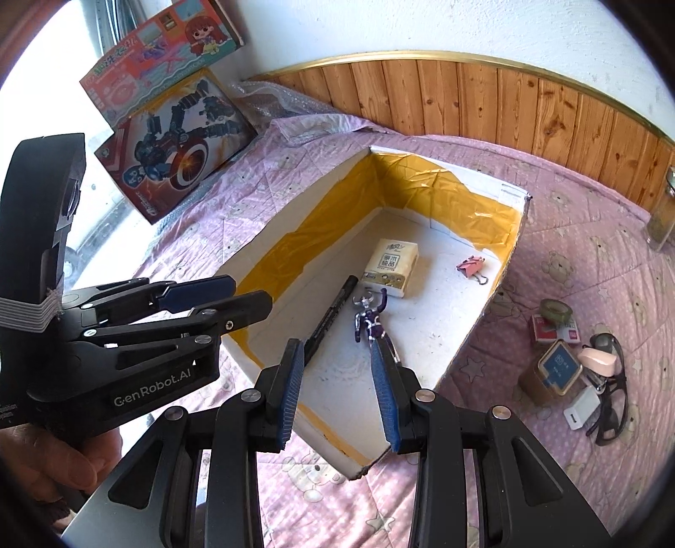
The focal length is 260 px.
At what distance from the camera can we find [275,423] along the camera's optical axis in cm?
7.1

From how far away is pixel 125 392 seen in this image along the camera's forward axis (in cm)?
6.0

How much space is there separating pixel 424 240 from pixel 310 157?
0.39m

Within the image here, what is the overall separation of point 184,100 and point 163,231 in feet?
1.36

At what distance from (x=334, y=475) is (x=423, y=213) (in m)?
0.36

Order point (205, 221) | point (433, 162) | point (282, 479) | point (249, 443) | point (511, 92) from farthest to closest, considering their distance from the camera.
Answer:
point (205, 221) → point (511, 92) → point (433, 162) → point (282, 479) → point (249, 443)

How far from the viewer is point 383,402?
90 mm

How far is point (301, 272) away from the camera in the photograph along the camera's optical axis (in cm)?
35.1

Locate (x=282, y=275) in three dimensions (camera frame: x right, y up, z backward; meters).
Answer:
(-0.067, 0.004, -0.327)

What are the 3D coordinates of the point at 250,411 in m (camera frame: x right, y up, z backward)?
(-0.026, -0.042, -0.072)

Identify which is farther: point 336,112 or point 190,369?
point 336,112

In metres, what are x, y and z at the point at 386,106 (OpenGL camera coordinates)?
(0.134, 0.448, -0.556)

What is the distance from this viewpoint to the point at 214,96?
601mm

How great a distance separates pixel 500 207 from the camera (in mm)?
250

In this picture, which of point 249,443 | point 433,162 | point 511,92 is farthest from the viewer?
point 511,92

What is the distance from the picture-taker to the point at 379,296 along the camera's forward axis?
0.32 metres

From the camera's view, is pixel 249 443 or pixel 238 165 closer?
pixel 249 443

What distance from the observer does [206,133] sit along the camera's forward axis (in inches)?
24.86

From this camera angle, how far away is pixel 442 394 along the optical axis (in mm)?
234

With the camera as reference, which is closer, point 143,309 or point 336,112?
point 143,309

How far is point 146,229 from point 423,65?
85.0 centimetres

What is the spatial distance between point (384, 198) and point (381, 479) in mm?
382

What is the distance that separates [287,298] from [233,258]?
0.370 ft
